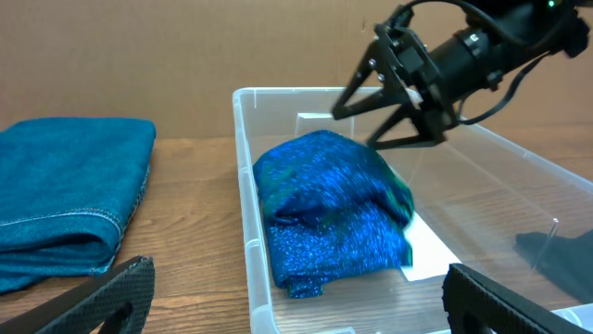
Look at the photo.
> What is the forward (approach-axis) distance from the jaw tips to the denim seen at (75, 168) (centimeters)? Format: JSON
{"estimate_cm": 25.9}
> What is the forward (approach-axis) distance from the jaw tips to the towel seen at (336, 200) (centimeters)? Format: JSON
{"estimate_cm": 16.9}
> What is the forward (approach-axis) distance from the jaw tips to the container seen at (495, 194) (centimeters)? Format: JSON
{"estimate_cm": 21.7}
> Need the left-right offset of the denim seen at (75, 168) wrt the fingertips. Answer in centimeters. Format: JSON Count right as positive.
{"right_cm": -27.5}
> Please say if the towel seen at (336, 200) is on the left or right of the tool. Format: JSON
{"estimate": "right"}
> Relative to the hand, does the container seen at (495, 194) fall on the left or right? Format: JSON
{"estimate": "right"}
